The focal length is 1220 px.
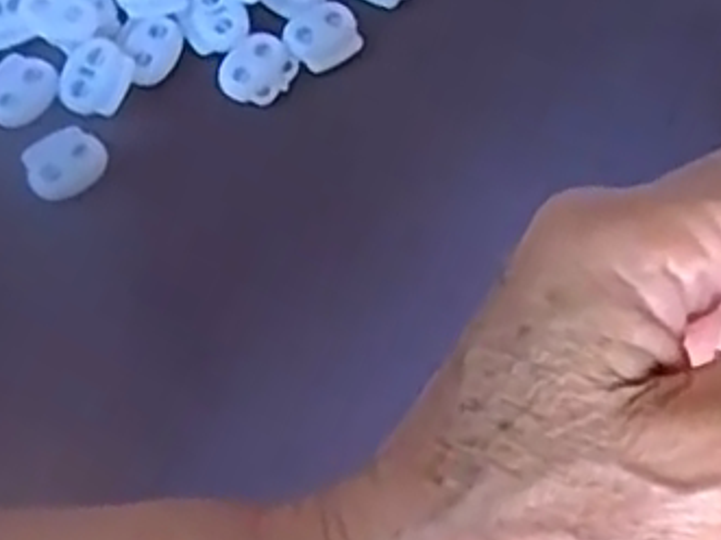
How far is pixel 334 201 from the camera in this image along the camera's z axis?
36.9cm

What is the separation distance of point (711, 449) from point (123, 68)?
0.705 ft

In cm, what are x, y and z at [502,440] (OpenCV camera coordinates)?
(2.3, 2.8, 19.8)

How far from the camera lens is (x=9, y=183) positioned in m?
0.339

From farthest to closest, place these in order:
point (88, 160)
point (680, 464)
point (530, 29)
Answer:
point (530, 29) > point (88, 160) > point (680, 464)

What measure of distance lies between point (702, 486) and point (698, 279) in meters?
0.035

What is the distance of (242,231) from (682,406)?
0.192 metres

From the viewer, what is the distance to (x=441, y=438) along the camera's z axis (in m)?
0.204

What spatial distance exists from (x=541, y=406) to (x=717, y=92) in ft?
0.667

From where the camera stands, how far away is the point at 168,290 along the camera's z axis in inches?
14.09

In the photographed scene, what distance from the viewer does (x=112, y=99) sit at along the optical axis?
34.6 centimetres

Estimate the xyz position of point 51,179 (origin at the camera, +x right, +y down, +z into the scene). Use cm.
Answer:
(-8.4, -2.5, 33.2)

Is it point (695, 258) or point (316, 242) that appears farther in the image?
point (316, 242)

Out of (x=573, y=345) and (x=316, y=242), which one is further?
(x=316, y=242)

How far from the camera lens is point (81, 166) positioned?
33.6 centimetres

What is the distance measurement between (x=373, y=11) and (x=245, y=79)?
0.045 m

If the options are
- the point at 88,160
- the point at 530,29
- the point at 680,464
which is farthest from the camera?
the point at 530,29

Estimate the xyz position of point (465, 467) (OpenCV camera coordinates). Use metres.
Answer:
(0.017, 0.032, 0.199)

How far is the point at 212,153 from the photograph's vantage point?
1.174 feet

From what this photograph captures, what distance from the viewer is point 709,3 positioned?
14.86 inches

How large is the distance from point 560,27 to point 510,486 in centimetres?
21.4

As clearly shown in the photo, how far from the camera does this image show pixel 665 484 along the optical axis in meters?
0.192

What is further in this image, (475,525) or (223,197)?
(223,197)
